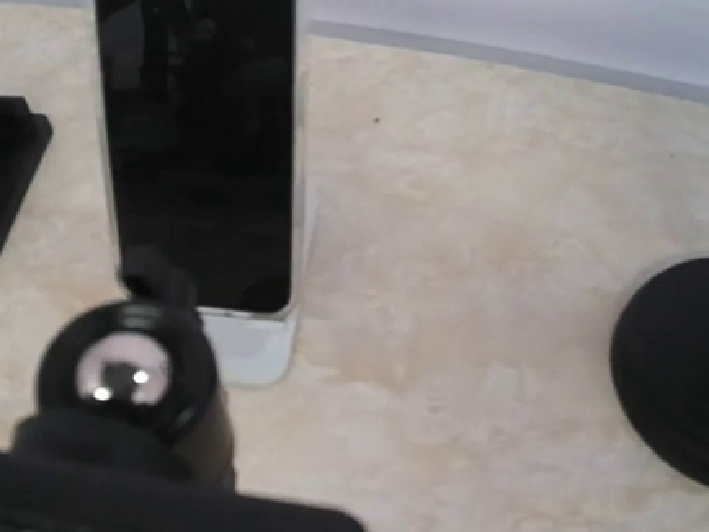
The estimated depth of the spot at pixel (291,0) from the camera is 26.1 centimetres.
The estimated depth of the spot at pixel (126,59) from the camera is 27.7 centimetres.
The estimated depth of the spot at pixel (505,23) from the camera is 48.8 centimetres.
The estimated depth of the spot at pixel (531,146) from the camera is 43.3 centimetres.
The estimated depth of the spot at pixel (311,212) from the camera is 39.9 centimetres.
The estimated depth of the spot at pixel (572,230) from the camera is 40.1 centimetres.
